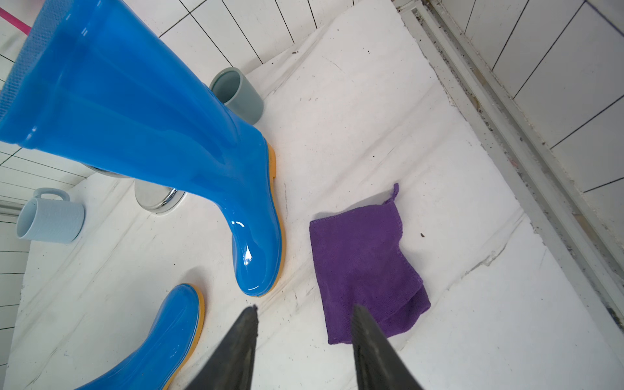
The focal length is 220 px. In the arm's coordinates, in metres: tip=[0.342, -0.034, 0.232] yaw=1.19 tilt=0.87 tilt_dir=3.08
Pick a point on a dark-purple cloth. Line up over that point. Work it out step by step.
Dark-purple cloth: pixel (365, 271)
Spot straight below the gripper: (360, 294)
Error right in the picture: about 0.009 m
Error up in the picture: about 0.024 m
Picture right, in the arm's axes = (cos(yaw), sin(yaw)) = (cos(1.19), sin(1.19)) = (0.372, 0.928)
Picture up, in the arm's axes = (-sin(yaw), cos(yaw)) = (-0.928, 0.372)
Move = error right * picture right + error up * picture up = 0.009 * (0.372, 0.928) + 0.024 * (-0.928, 0.372) = (-0.019, 0.017) m
Goal = tip + move = (0.342, -0.034) + (-0.019, 0.017) = (0.323, -0.017) m
Distance to move = sqrt((-0.019)^2 + 0.017^2) = 0.025 m
Lined up before moving (within 0.02 m)? 0.025 >= 0.02, so no
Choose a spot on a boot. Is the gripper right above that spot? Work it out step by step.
Boot: pixel (105, 102)
Spot straight below the gripper: (360, 294)
Error right in the picture: about -0.163 m
Error up in the picture: about 0.138 m
Picture right, in the arm's axes = (cos(yaw), sin(yaw)) = (cos(1.19), sin(1.19)) = (0.372, 0.928)
Picture up, in the arm's axes = (-sin(yaw), cos(yaw)) = (-0.928, 0.372)
Move = error right * picture right + error up * picture up = -0.163 * (0.372, 0.928) + 0.138 * (-0.928, 0.372) = (-0.189, -0.100) m
Goal = tip + move = (0.342, -0.034) + (-0.189, -0.100) = (0.153, -0.134) m
Distance to move = sqrt((-0.189)^2 + (-0.100)^2) = 0.214 m
Lined up (within 0.02 m)? 0.214 >= 0.02, so no
